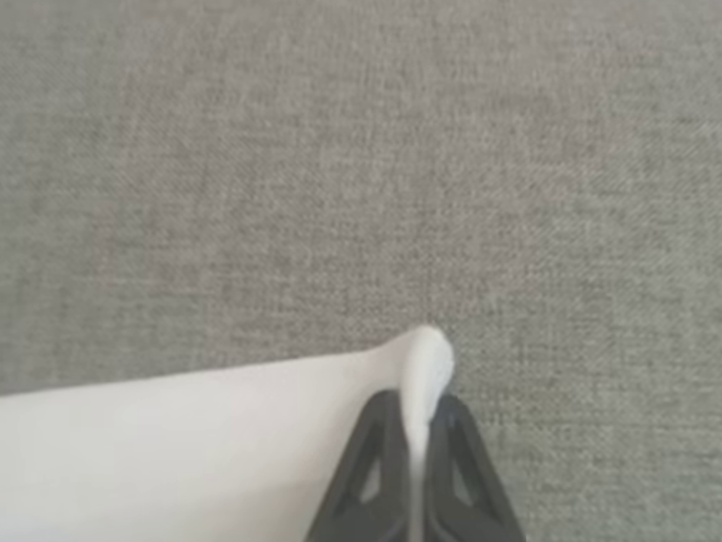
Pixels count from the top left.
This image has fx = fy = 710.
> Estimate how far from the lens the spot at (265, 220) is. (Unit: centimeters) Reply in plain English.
The range from the camera to the spot at (265, 220) is 11.5 centimeters.
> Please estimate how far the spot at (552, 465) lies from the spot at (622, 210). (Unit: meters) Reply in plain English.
The spot at (622, 210) lies at a distance from the spot at (552, 465) of about 0.044 meters.
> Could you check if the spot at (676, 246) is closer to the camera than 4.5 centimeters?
no
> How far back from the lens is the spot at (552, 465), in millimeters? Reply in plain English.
The camera is separated from the spot at (552, 465) by 93 millimeters.
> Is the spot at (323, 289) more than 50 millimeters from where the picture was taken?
yes
